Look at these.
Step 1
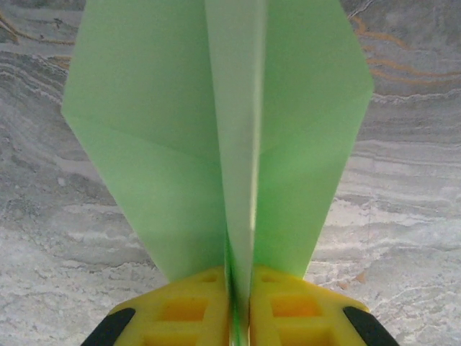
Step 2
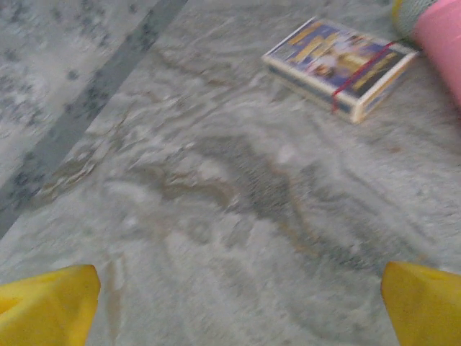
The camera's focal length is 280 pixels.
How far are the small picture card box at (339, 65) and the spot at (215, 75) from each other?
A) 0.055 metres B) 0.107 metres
B
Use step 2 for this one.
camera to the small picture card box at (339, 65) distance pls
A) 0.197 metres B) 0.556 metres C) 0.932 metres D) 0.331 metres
A
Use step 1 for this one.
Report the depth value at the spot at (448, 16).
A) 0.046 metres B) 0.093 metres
B
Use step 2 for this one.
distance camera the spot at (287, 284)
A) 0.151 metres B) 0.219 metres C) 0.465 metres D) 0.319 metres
A
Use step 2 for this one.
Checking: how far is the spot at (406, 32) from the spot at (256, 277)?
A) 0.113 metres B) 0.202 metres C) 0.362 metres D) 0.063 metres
B
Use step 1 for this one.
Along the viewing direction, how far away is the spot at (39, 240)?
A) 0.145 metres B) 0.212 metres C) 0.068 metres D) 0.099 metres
D
